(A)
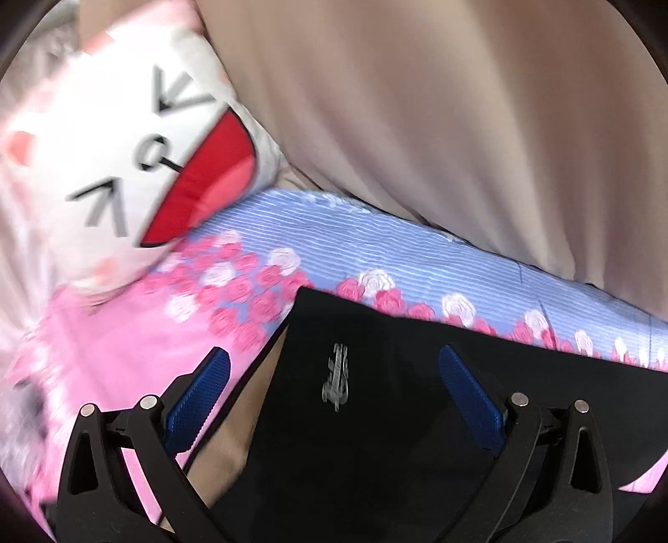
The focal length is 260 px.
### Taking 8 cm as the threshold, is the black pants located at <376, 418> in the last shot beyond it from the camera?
Yes.

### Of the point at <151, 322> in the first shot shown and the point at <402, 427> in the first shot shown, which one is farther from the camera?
The point at <151, 322> in the first shot shown.

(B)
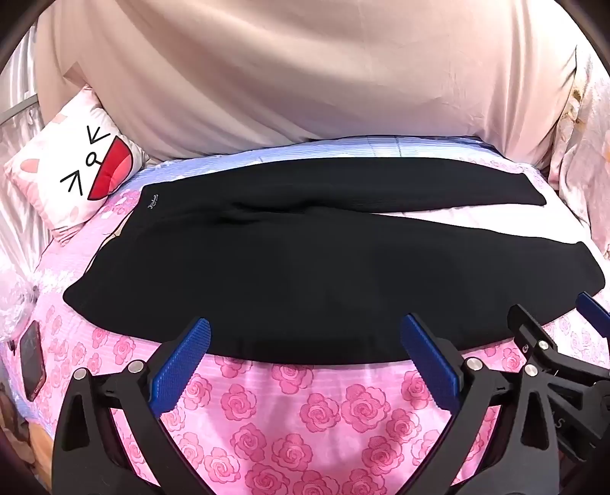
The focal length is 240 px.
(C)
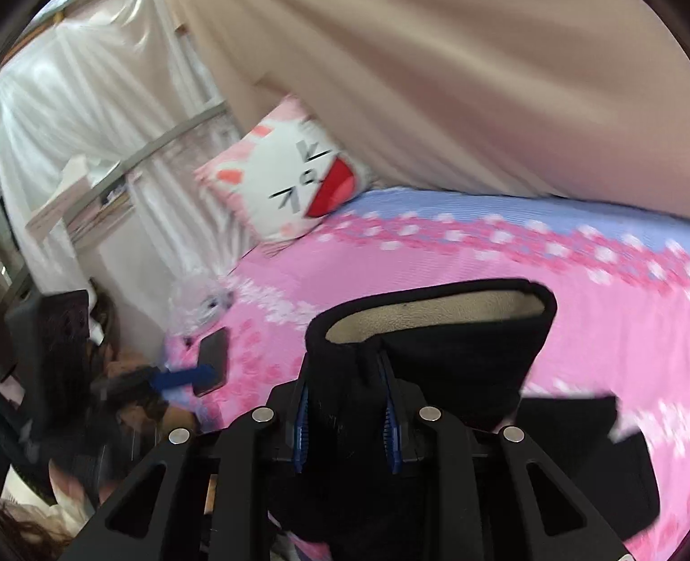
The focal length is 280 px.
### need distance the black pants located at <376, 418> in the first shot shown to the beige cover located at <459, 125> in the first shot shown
About 22.6 cm.

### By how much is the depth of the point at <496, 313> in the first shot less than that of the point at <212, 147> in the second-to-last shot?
29.0 cm.

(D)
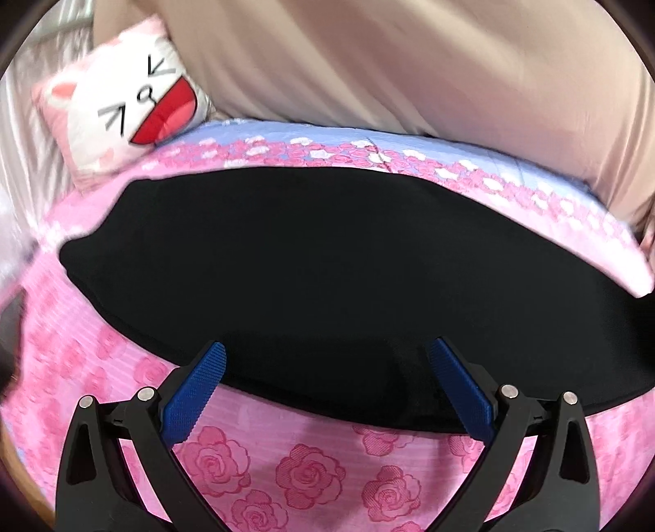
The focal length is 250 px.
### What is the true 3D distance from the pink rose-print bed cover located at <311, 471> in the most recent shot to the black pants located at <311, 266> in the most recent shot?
About 12.5 cm.

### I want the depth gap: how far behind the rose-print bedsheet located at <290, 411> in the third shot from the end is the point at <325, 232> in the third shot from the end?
About 12.8 cm.

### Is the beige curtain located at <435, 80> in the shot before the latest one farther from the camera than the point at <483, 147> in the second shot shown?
No.

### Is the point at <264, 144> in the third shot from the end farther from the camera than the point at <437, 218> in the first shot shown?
Yes.

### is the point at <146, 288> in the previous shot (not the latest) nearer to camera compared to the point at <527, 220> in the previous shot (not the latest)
No.

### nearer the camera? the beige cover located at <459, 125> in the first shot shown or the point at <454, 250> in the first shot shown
The beige cover located at <459, 125> in the first shot shown.

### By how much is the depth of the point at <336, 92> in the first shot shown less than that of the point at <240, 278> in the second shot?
5.5 cm.

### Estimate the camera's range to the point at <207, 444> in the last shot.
About 9.5 cm.

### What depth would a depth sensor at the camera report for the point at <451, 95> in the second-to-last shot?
About 35.0 cm.

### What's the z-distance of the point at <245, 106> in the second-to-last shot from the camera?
About 66.5 cm.

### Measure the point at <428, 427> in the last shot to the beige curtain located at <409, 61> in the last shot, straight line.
About 43.8 cm.

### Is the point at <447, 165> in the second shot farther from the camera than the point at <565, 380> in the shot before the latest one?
Yes.

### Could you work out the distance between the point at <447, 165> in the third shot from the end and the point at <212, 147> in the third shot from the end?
About 53.3 cm.

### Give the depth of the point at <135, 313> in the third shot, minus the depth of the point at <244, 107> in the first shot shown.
36.9 cm.

